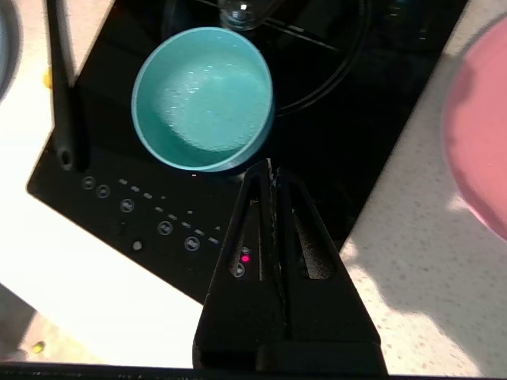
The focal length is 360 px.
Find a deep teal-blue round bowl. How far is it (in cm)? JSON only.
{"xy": [201, 107], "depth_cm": 31.8}
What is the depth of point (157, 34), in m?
0.355
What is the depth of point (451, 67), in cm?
28.0
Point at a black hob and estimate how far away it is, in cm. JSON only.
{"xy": [349, 41], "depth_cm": 29.6}
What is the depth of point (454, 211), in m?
0.272
